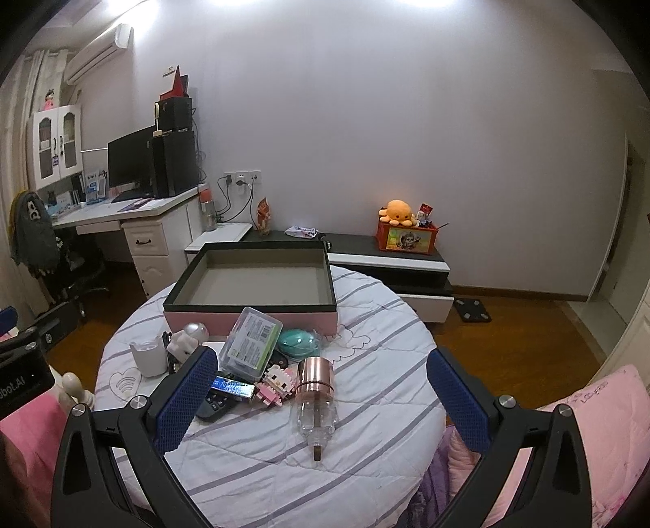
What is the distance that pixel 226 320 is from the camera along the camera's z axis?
1.185 ft

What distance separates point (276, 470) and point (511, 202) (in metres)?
1.944

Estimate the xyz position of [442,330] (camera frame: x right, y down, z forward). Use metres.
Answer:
(0.745, 0.317, 1.379)

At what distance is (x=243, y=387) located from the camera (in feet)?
0.891

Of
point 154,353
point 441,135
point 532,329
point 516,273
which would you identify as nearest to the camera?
point 154,353

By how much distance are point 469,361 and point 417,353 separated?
111.0 centimetres

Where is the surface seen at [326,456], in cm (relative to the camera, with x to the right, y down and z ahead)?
(0.6, 19.3, 22.1)

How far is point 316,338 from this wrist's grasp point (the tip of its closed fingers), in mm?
229

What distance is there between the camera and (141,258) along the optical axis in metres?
1.137

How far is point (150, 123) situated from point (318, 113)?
1.197 metres

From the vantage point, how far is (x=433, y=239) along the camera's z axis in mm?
1318

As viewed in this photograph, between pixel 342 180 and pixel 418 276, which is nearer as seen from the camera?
pixel 418 276

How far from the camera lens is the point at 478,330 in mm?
1375

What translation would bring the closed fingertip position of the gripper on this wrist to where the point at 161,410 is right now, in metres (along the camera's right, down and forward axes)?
(-0.052, 0.005, -0.070)

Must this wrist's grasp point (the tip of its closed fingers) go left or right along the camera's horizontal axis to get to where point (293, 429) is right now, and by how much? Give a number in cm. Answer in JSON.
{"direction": "left", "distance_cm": 3.2}

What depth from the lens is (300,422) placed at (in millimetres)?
251

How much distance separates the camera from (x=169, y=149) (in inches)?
40.68

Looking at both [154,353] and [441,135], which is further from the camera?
[441,135]

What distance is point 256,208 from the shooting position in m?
1.523

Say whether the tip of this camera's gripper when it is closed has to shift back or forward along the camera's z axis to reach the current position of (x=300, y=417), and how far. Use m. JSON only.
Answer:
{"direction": "forward", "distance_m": 0.125}

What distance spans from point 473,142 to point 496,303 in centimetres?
121.8

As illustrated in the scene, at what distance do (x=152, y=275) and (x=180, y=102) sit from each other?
1009mm

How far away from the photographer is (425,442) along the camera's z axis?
0.748ft

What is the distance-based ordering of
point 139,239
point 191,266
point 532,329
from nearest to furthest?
point 191,266 < point 139,239 < point 532,329

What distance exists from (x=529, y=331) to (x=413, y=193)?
1.337m

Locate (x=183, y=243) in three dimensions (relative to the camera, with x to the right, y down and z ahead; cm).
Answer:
(-77.4, -19.9, 125.3)
